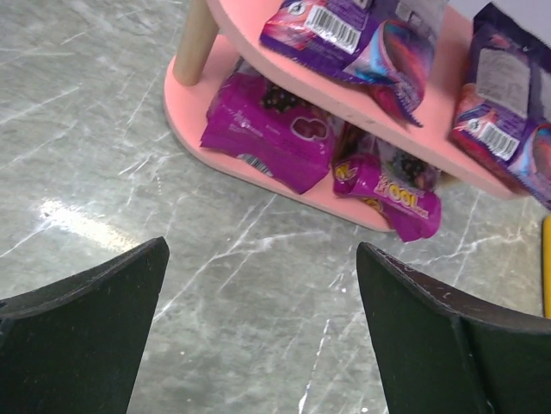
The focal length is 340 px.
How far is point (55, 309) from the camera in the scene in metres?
0.075

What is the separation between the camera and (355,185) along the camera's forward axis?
0.372 meters

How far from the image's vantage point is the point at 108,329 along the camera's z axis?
98 mm

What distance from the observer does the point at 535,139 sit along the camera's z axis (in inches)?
11.36

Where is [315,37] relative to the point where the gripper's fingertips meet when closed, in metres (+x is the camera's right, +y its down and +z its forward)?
(0.032, -0.127, 0.064)

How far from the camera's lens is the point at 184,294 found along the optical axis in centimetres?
34.9

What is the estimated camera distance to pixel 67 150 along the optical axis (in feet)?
1.097

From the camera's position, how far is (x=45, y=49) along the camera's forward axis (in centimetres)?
34.8

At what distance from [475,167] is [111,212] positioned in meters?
0.345

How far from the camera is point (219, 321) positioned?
358 millimetres

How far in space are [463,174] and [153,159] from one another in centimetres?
31.0

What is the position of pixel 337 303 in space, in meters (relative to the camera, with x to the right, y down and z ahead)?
(0.080, 0.118, 0.424)

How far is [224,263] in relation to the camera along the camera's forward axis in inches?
14.74

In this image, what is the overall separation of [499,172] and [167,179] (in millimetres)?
324

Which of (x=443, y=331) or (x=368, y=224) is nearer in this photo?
(x=443, y=331)

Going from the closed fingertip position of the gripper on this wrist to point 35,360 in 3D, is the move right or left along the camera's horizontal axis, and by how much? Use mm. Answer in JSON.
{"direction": "left", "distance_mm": 44}

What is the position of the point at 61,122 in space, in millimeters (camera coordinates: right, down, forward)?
(-216, -87, 338)

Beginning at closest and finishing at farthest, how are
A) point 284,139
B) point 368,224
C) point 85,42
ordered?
point 284,139
point 85,42
point 368,224

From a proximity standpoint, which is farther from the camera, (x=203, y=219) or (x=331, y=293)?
(x=331, y=293)

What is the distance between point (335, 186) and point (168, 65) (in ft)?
0.824

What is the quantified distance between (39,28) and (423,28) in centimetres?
37.8

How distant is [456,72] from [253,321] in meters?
0.321

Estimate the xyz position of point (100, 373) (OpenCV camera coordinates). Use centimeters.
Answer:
(-4.9, 4.6, 9.4)

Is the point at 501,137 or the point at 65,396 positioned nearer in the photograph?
the point at 65,396

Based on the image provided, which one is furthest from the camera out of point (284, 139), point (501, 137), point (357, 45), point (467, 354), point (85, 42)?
point (85, 42)

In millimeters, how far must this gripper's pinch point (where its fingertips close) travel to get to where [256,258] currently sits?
247

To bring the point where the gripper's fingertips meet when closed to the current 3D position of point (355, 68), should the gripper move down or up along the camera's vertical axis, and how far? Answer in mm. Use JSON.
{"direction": "up", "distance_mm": 112}
